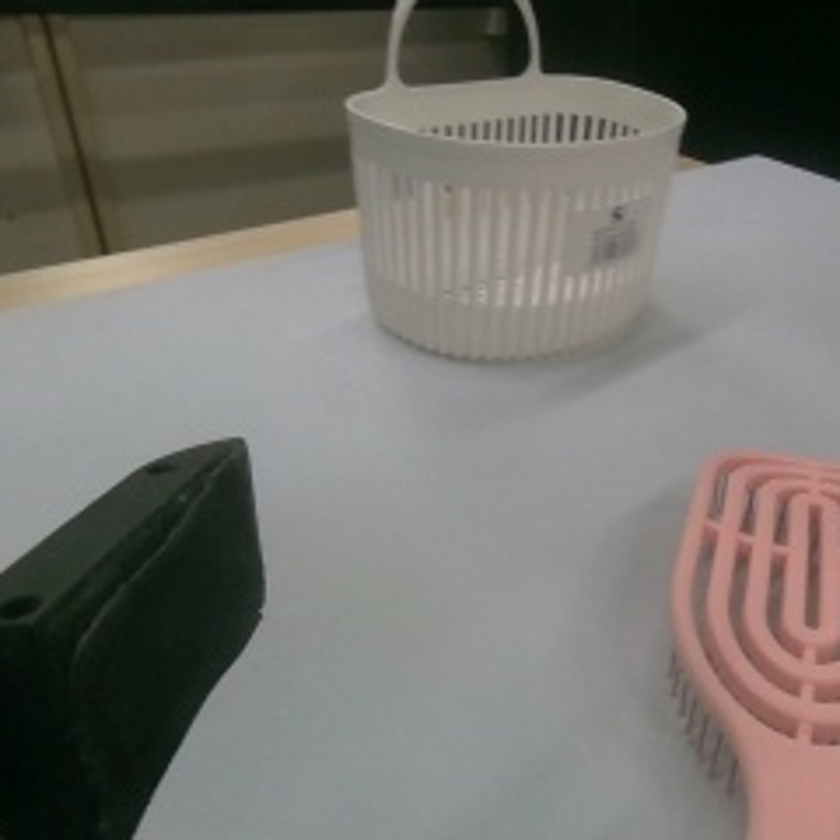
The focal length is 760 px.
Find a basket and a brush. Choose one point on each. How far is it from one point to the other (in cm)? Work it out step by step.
Basket: at (516, 218), depth ≈ 30.5 cm
Brush: at (810, 638), depth ≈ 18.6 cm
Gap across the image ≈ 15.4 cm
Depth gap = 30.5 − 18.6 = 11.9 cm
Total distance = √(gap across the image² + depth gap²) = √(15.4² + 11.9²) = 19.5 cm
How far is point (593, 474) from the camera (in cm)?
28.9
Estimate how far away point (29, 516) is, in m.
0.25
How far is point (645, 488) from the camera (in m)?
0.28
